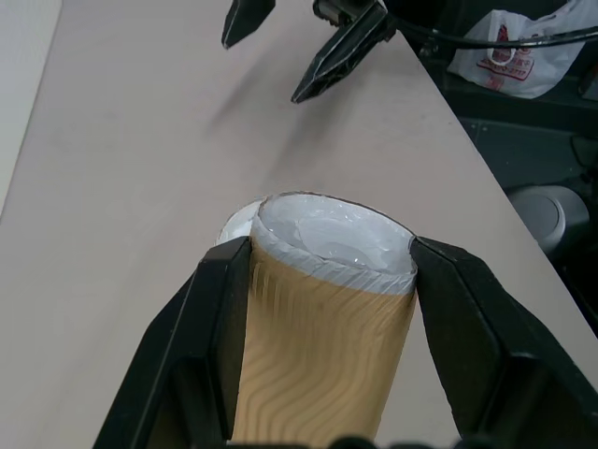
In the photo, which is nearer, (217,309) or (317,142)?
(217,309)

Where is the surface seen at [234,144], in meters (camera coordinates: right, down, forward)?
(-0.054, -0.068, 0.308)

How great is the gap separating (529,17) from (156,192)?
1333 millimetres

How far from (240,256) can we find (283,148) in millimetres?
230

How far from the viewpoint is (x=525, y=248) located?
0.854 feet

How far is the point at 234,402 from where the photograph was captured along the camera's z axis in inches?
2.93

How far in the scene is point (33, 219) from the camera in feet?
0.866

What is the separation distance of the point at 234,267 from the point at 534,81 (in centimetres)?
148.0

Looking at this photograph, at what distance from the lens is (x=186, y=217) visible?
10.56 inches

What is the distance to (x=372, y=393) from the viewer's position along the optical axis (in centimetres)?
10.4

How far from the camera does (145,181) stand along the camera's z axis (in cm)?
28.5

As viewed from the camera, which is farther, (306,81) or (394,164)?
(394,164)

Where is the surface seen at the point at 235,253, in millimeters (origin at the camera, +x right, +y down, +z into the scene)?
(-15, 7, 88)

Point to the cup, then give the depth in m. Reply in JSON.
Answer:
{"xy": [322, 338], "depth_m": 0.094}

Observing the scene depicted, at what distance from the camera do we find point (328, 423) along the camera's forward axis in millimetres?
101

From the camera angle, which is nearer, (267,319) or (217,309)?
(217,309)

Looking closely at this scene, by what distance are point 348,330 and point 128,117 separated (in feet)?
1.003

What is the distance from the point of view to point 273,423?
0.343 feet
